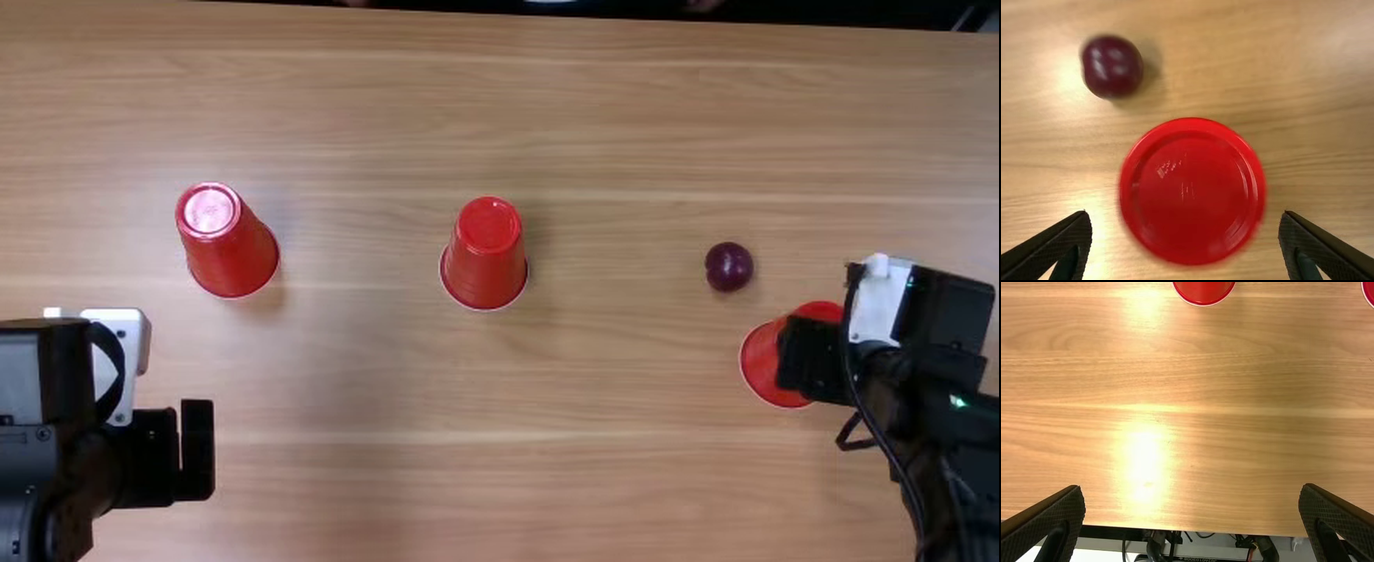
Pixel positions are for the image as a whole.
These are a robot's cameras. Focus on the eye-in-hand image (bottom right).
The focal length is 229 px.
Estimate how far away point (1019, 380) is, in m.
0.33
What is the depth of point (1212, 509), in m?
0.33
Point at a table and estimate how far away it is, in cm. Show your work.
Location: (1234, 457)
Endpoints: (1187, 304), (1187, 529)
Apparent size = 529 − 304 = 225 px
Actual size ≈ 32.3 cm
Distance from the camera = focal length × actual size ÷ apparent size = 229 × 32.3 ÷ 225 = 32.9 cm
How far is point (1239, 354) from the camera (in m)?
0.32
